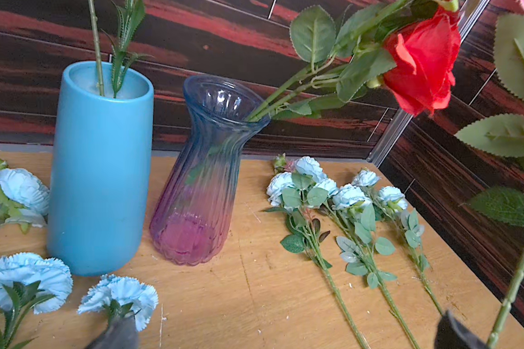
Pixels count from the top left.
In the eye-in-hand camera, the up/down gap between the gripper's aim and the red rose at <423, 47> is 59 millimetres up.
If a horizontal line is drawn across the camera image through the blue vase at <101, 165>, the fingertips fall below it.
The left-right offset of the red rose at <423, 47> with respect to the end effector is 95 millimetres to the right.
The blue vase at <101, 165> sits 246 millimetres from the gripper's fingertips.
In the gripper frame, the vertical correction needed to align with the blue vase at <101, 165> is 42 millimetres down.
